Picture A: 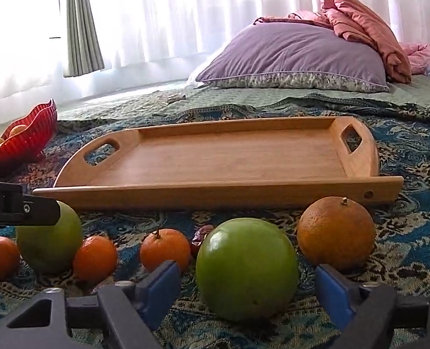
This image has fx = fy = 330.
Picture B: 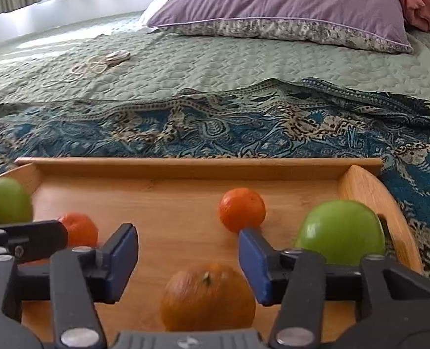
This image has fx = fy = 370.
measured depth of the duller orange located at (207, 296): 179 mm
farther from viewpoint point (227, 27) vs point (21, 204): point (227, 27)
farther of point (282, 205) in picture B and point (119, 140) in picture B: point (119, 140) in picture B
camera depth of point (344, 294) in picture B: 87 mm
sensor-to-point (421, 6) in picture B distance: 731 mm
